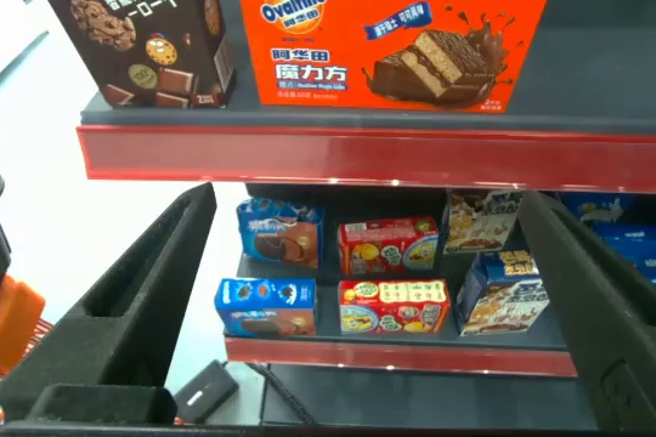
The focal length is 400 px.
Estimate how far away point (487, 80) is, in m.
0.237
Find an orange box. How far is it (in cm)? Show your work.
Pixel: (357, 54)
Opposite edges: (252, 56), (524, 56)
Size in pixels = 524 − 252 = 272 px
True size ≈ 15.6 cm
Depth = focal length × true size / size in pixels = 400 × 15.6 / 272 = 22.9 cm
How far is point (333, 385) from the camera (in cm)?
77.0
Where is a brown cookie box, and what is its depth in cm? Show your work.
Pixel: (150, 43)
Opposite edges: (80, 54), (228, 54)
Size in pixels = 228 − 80 = 148 px
True size ≈ 8.5 cm
Depth = focal length × true size / size in pixels = 400 × 8.5 / 148 = 23.0 cm
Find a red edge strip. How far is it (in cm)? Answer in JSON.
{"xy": [392, 357], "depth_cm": 54.3}
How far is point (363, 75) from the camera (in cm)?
23.9
